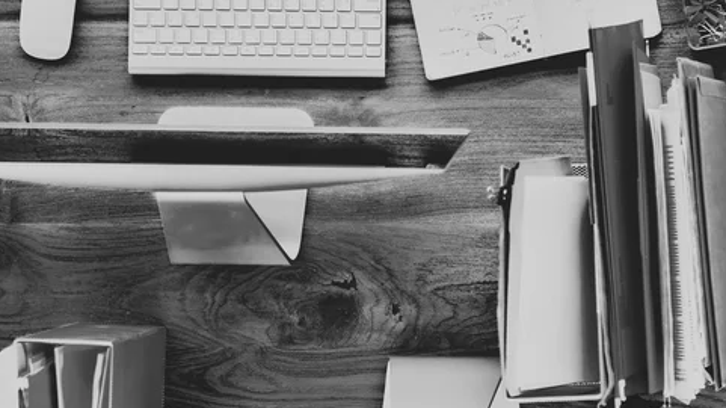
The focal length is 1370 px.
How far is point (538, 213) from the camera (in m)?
1.288
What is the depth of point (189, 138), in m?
1.226
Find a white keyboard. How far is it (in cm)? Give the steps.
Location: (257, 17)
Endpoints: (130, 14), (384, 17)
Span in pixels = sqrt((384 - 130)^2 + (17 - 14)^2) = 254 px
Physical span: about 28.1 cm
Distance from the camera = focal length * physical span / span in pixels = 1370 * 28.1 / 254 = 151.6 cm
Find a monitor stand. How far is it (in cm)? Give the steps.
Location: (233, 209)
Endpoints: (228, 263), (240, 108)
Span in pixels = sqrt((240 - 228)^2 + (263 - 108)^2) = 155 px
Physical span: about 17.5 cm
Distance from the camera = focal length * physical span / span in pixels = 1370 * 17.5 / 155 = 154.7 cm
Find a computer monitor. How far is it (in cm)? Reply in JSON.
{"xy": [198, 170], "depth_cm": 121.1}
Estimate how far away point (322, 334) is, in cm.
157.4
